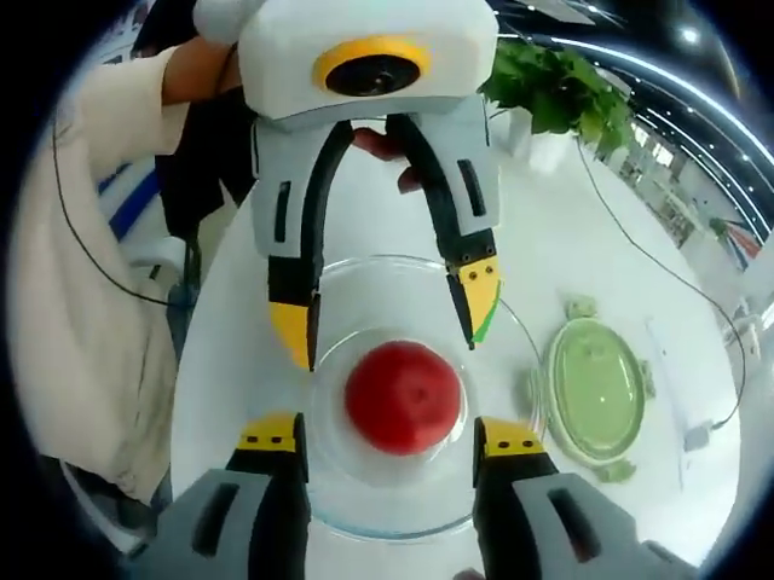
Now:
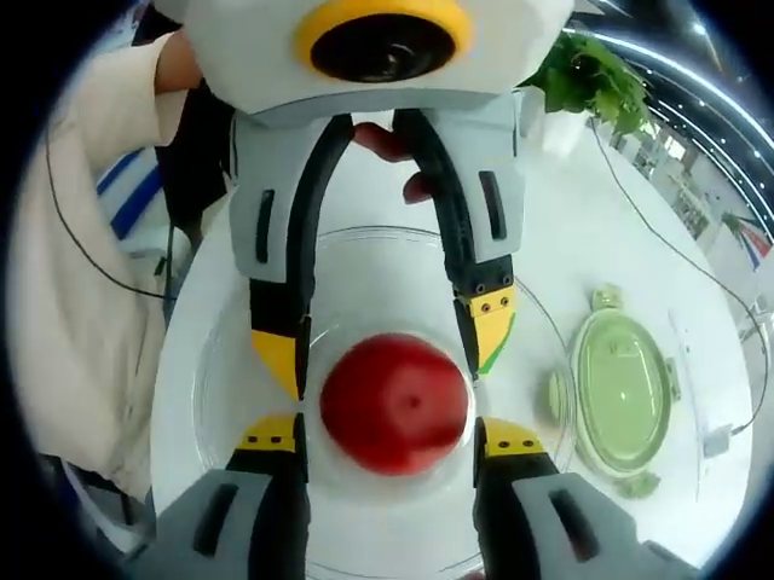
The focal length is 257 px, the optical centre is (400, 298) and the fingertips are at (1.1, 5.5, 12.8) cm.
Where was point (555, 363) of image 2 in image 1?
[531, 364]
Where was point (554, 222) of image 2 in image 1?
[535, 240]
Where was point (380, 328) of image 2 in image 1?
[382, 336]
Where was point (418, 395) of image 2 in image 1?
[421, 387]
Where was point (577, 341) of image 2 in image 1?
[553, 346]
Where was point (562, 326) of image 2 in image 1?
[538, 335]
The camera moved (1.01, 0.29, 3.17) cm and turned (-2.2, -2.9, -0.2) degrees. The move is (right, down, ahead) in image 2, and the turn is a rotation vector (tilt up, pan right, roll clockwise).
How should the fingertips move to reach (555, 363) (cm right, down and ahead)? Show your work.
In image 1: (531, 364)
Lens distortion: too large to triangulate
Depth by eye ≈ 16.4 cm
Right of the camera ≈ 11.6 cm
Down from the camera ≈ 4.9 cm
From the fingertips = (right, down, depth) - fingertips = (11.6, 4.9, 16.4) - (1.1, 5.5, 12.8) = (10.5, -0.6, 3.6) cm
If I closed now, would that point be between the fingertips? no
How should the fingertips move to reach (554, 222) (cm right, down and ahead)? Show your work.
In image 1: (535, 240)
Lens distortion: too large to triangulate
Depth by eye ≈ 26.1 cm
Right of the camera ≈ 18.5 cm
Down from the camera ≈ -9.1 cm
From the fingertips = (right, down, depth) - fingertips = (18.5, -9.1, 26.1) - (1.1, 5.5, 12.8) = (17.4, -14.6, 13.3) cm
If I closed now, would that point be between the fingertips? no
